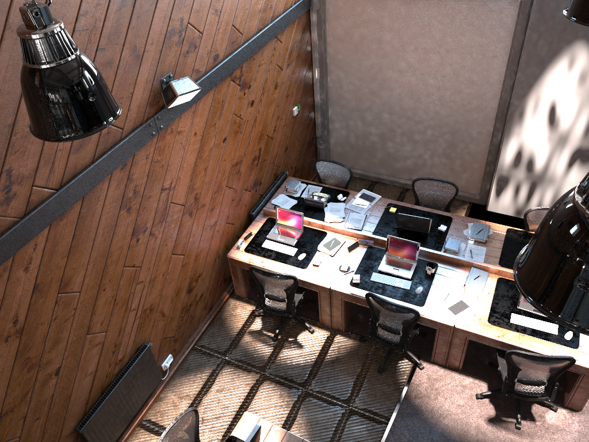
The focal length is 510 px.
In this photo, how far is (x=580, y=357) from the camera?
15.9 feet

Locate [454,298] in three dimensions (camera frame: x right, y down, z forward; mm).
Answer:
(1715, 834, 5462)

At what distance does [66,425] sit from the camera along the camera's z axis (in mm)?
4506

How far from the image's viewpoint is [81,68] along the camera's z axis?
238cm

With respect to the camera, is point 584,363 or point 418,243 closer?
point 584,363

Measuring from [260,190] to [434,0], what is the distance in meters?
3.22

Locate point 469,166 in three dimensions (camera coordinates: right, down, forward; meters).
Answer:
(2.56, -0.80, 7.47)

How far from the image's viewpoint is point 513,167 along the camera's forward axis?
22.3 feet

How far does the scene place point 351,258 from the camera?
6.04 meters

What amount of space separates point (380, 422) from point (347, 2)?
5.17 meters

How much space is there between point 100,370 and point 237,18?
3.79m

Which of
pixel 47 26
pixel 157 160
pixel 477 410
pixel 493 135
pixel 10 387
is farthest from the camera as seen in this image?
pixel 493 135

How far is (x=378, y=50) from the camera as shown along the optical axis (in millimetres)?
6963

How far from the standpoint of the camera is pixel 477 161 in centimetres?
736

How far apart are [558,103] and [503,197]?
5.10 feet

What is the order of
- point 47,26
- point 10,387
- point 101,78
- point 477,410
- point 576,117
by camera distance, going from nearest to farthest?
point 47,26, point 101,78, point 10,387, point 477,410, point 576,117

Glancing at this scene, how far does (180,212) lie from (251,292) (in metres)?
1.85

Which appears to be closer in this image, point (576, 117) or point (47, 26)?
point (47, 26)

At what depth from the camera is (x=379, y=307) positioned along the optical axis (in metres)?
5.55

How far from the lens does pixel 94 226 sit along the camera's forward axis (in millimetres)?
4235

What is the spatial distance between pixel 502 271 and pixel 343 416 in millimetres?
2341

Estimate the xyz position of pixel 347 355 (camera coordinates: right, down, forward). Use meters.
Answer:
(0.62, 1.56, 5.90)

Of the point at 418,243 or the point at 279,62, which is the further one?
the point at 279,62
